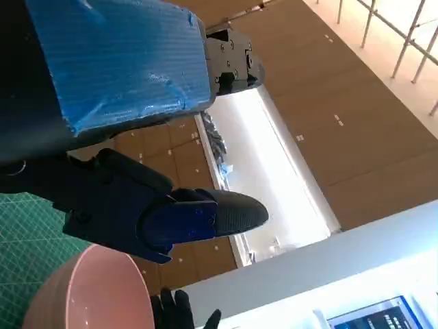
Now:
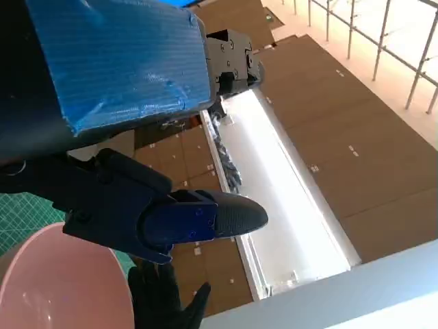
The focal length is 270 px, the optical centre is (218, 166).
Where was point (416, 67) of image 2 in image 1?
[406, 34]
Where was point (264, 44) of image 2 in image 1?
[252, 5]
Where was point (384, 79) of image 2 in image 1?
[373, 46]
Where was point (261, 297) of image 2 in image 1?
[244, 264]
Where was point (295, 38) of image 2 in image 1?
[285, 0]
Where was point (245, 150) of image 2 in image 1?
[230, 118]
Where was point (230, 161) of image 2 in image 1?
[215, 129]
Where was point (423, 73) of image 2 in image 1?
[413, 41]
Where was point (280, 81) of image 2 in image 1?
[267, 46]
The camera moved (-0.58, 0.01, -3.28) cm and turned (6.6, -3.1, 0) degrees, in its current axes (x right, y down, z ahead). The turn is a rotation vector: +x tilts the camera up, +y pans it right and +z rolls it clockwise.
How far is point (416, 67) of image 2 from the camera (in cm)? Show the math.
Same point in image 1: (406, 34)
Lens distortion: small
With the camera's turn undone = (406, 34) rotated by (-6.6, 3.1, 0) degrees = (419, 66)
Shift in x = 419 - 416 = 3 px, too small to triangulate
Estimated depth ≈ 273.5 cm
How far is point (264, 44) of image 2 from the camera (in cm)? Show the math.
Same point in image 1: (252, 5)
Lens distortion: small
With the camera's turn undone = (252, 5) rotated by (-6.6, 3.1, 0) degrees = (265, 44)
Shift in x = 265 - 264 = 1 px, too small to triangulate
Estimated depth ≈ 353.2 cm
